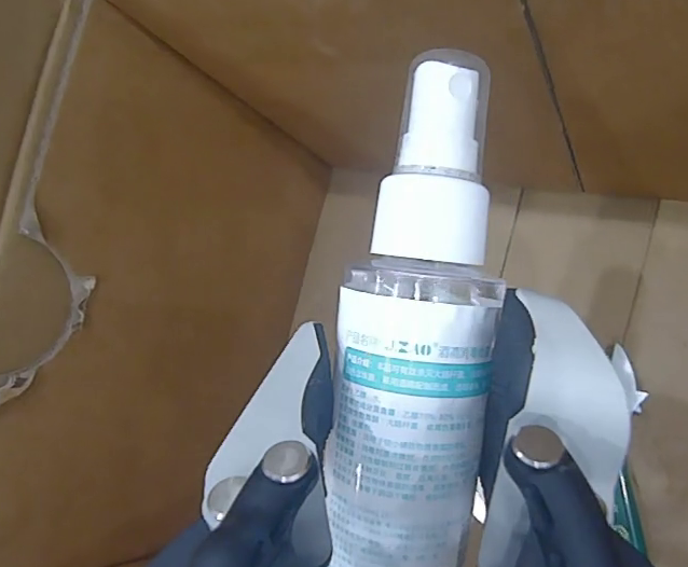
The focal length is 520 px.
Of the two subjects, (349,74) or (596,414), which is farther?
(349,74)

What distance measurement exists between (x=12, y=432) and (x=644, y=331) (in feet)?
0.815

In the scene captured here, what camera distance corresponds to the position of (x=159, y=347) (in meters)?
0.236

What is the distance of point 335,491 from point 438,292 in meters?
0.052

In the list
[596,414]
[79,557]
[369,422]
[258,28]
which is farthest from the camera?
[79,557]

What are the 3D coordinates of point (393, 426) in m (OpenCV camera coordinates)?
(0.010, 0.031, 0.109)

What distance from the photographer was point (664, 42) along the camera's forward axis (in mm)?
125

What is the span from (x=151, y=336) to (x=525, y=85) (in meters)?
0.178

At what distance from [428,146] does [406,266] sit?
27mm

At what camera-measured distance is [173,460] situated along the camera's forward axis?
0.817 feet

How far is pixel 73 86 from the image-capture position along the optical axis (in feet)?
0.655

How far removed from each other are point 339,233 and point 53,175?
14.0 centimetres

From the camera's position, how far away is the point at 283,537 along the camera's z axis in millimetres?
78

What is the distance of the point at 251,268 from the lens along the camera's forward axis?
0.886ft

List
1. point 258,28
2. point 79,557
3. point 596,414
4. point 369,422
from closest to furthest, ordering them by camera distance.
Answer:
point 596,414 < point 369,422 < point 258,28 < point 79,557

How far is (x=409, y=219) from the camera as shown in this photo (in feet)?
0.375

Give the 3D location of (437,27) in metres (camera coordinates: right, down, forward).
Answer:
(0.027, -0.075, 0.155)

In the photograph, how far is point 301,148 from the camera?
28.5 centimetres

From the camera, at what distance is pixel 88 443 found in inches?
8.55

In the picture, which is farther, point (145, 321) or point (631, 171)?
point (145, 321)

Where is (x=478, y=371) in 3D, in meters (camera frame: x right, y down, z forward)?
(0.029, 0.019, 0.110)

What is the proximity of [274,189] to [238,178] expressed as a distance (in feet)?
0.074

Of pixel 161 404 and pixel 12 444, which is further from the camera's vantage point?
pixel 161 404
